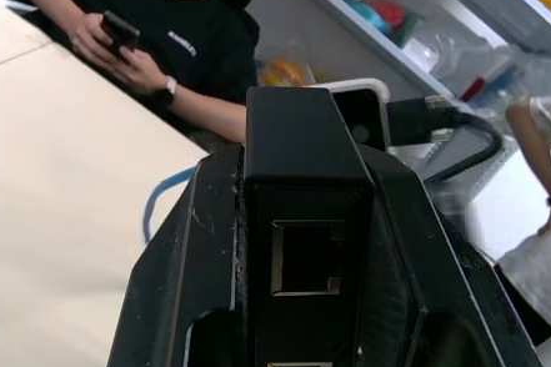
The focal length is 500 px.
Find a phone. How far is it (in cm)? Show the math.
Position in the image: (124, 35)
Endpoints: (114, 13), (126, 48)
Span in pixels = √((126 − 114)² + (48 − 13)²) = 37 px
Actual span ≈ 6.4 cm
Distance from the camera = focal length × actual span / span in pixels = 500 × 6.4 / 37 = 86.5 cm
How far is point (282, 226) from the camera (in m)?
0.073
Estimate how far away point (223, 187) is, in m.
0.073
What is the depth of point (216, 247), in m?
0.061
